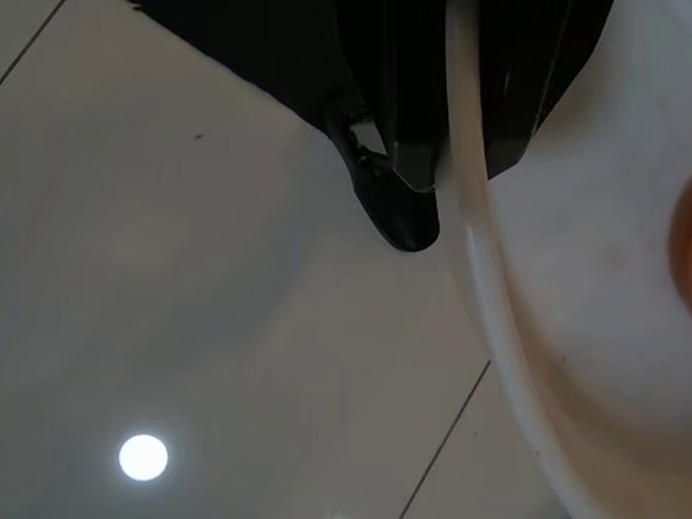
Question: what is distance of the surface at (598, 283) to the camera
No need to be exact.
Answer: The camera is 0.12 m from the surface at (598, 283).

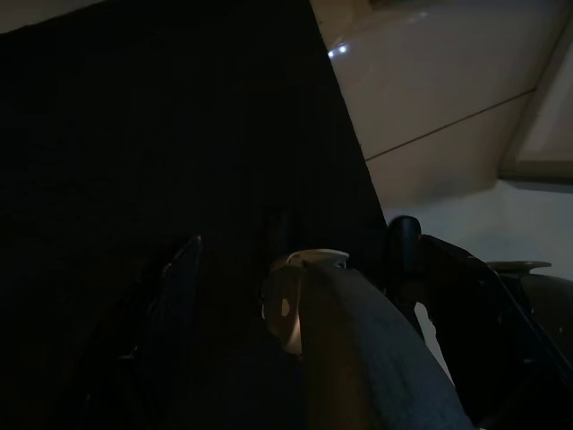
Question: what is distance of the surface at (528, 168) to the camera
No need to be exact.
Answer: The camera is 0.69 m from the surface at (528, 168).

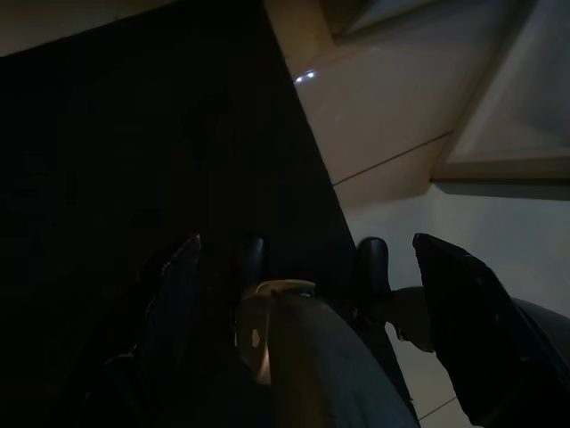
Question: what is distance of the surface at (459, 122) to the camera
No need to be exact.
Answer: The camera is 0.73 m from the surface at (459, 122).

